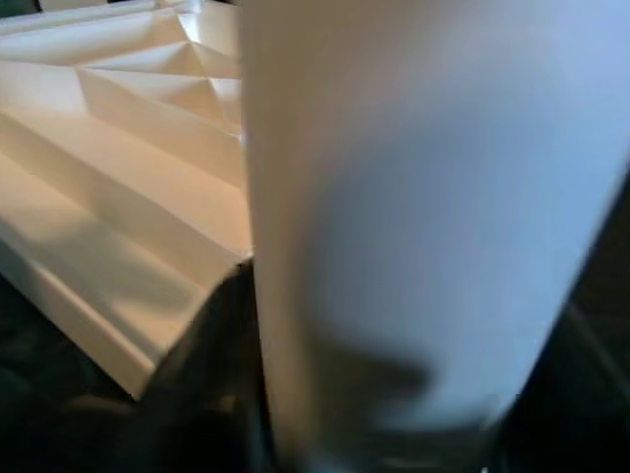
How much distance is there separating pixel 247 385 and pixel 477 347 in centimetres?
2.9

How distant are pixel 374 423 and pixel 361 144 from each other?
0.112 ft

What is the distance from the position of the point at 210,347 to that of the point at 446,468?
0.035 metres

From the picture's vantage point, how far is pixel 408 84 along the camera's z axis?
0.051 metres

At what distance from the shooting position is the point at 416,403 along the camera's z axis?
56mm

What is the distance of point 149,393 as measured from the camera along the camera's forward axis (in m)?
0.060

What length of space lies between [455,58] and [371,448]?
0.157ft

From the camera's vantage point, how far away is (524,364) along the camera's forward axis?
58 mm

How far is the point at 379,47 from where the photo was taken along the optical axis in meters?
0.051

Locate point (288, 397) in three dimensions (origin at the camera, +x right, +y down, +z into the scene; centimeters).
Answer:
(-0.3, 2.1, 6.1)

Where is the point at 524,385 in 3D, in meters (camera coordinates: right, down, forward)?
(0.027, 0.019, 0.059)

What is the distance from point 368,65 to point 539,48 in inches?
0.74

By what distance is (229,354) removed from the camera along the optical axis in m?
0.062

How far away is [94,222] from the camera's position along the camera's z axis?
0.212 meters

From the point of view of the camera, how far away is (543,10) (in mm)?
47

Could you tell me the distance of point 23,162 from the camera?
0.252m

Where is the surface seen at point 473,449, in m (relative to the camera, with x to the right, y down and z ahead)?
(0.021, 0.028, 0.061)
